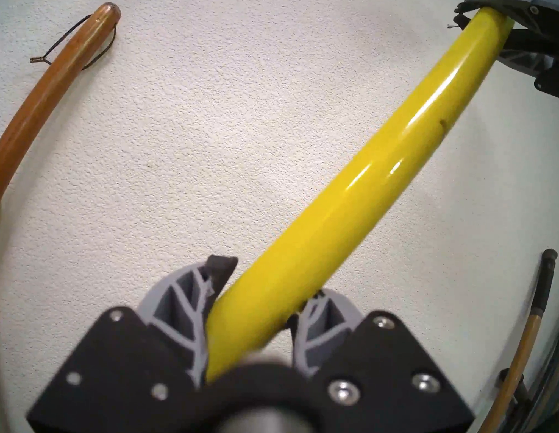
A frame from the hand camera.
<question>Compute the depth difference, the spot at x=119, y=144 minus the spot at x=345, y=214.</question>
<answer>17.5 cm</answer>
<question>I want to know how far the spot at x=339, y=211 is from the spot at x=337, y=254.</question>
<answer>1.7 cm</answer>
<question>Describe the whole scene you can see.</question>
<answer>My black and grey gripper is around a shiny yellow pole that slants up to the right, where another dark gripper-like device is at its far end. Behind it is a pale textured wall. A brown wooden handle with a dark cord loop is at the upper left, and a tan handle with a black end is at the lower right.</answer>
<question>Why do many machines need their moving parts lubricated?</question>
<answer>Lubrication reduces friction between moving parts, which cuts down on wear and heat.</answer>
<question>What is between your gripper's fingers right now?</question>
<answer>A smooth, glossy yellow pole is between my gripper's fingers.</answer>
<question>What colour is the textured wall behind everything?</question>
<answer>Off-white.</answer>
